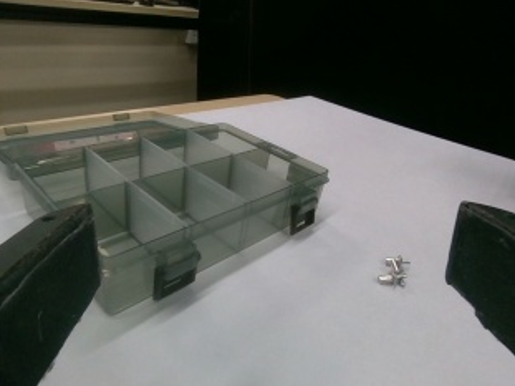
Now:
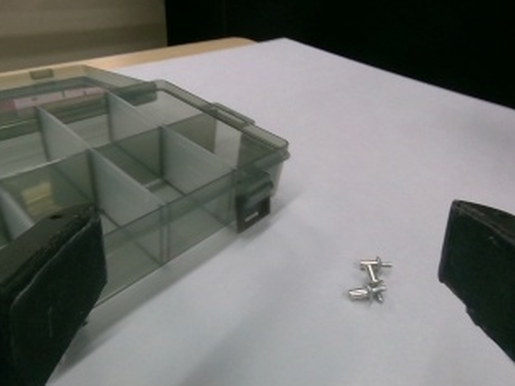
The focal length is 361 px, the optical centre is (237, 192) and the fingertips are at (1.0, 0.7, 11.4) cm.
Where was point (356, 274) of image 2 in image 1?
[382, 268]
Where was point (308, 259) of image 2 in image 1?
[345, 255]
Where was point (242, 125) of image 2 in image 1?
[290, 157]
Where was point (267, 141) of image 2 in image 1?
[310, 169]
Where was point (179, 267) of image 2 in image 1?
[250, 254]
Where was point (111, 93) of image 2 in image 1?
[190, 130]
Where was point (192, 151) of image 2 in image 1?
[257, 172]
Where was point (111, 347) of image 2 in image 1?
[209, 300]
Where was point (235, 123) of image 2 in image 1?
[284, 156]
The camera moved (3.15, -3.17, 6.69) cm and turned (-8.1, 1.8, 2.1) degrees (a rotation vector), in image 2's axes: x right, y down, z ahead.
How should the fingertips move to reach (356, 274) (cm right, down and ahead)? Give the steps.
In image 1: (382, 268)
Lens distortion: small
Without the rotation = (382, 268) rotated by (8.1, -1.8, -2.1) degrees = (368, 210)
Parallax in y = 210 − 274 = -64 px
Pixels from centre = 210 − 192 = 18 px
Depth = (focal length × move down − pixels from centre × move ahead) ÷ parallax = (361 × (-3.17) − 18 × 6.69) ÷ (-64) = (-1144.37 − 120.42) ÷ (-64) = -1264.79 ÷ (-64) = 19.8 cm
Right of the camera = (x − centre x) × depth ÷ focal length = (356 − 237) × 19.8 ÷ 361 = 6.5 cm
Down from the camera = (y − centre y) × depth ÷ focal length = (274 − 192) × 19.8 ÷ 361 = 4.5 cm
From the fingertips = (right, down, depth) − fingertips = (6.5, 4.5, 19.8) − (1.0, 0.7, 11.4) = (5.5, 3.8, 8.4) cm
If I closed now, would that point be between the fingertips? no
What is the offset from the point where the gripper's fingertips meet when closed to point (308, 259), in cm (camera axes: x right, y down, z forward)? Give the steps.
In image 1: (345, 255)
Lens distortion: small
Without the rotation = (345, 255) rotated by (8.1, -1.8, -2.1) degrees = (333, 199)
Parallax in y = 199 − 259 = -60 px
Pixels from centre = 199 − 192 = 7 px
Depth = (focal length × move down − pixels from centre × move ahead) ÷ parallax = (361 × (-3.17) − 7 × 6.69) ÷ (-60) = (-1144.37 − 46.83) ÷ (-60) = -1191.2 ÷ (-60) = 19.9 cm
Right of the camera = (x − centre x) × depth ÷ focal length = (308 − 237) × 19.9 ÷ 361 = 3.9 cm
Down from the camera = (y − centre y) × depth ÷ focal length = (259 − 192) × 19.9 ÷ 361 = 3.7 cm
From the fingertips = (right, down, depth) − fingertips = (3.9, 3.7, 19.9) − (1.0, 0.7, 11.4) = (2.9, 3.0, 8.5) cm
If I closed now, would that point be between the fingertips? no
